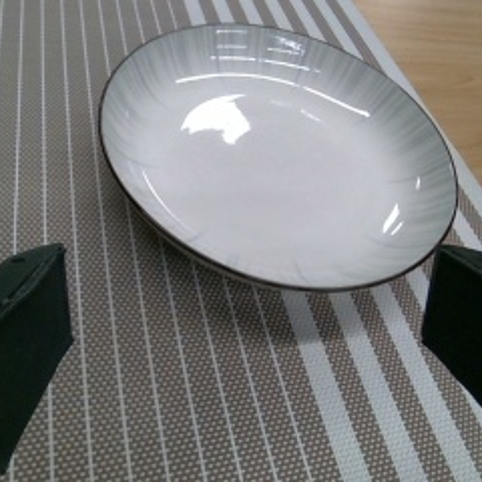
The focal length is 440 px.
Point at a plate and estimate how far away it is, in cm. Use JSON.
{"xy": [278, 155], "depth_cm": 25.0}
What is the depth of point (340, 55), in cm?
26.4
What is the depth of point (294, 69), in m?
0.271
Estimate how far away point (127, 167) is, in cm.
20.3
